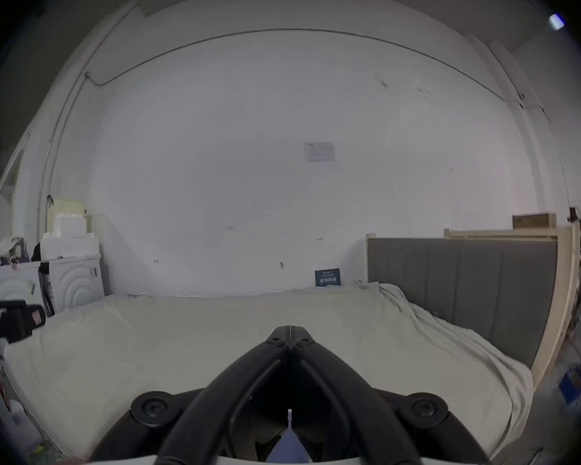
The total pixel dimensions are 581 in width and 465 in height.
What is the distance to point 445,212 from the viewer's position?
4.559ft

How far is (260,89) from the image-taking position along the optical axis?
1.346 metres

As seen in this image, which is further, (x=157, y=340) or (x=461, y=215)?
(x=461, y=215)

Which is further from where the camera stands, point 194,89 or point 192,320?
point 194,89

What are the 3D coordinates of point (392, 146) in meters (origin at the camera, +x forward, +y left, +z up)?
(1.384, -0.844, 0.725)

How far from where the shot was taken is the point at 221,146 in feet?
4.323

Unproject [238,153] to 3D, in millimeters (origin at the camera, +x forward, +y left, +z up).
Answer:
(1323, 376, 578)

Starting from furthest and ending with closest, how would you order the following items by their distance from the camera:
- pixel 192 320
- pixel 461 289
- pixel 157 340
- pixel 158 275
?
pixel 158 275, pixel 192 320, pixel 157 340, pixel 461 289

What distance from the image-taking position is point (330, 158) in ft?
4.442

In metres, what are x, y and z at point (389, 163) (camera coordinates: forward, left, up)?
(1.376, -0.789, 0.560)

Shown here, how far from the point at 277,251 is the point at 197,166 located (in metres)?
0.871

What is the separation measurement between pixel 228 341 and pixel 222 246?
2.636 feet

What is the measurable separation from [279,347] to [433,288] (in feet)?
2.343

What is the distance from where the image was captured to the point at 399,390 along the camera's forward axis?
0.288m

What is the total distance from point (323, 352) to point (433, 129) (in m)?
2.217

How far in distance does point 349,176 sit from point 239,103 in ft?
3.458

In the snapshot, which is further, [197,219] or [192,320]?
[197,219]

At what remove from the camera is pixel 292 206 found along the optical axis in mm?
1329

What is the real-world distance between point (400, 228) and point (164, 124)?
7.006 ft

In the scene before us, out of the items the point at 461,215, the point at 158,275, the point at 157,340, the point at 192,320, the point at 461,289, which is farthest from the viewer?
the point at 461,215

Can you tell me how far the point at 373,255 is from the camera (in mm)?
1144

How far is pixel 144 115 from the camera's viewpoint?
1.282m

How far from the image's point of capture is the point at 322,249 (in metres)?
1.326
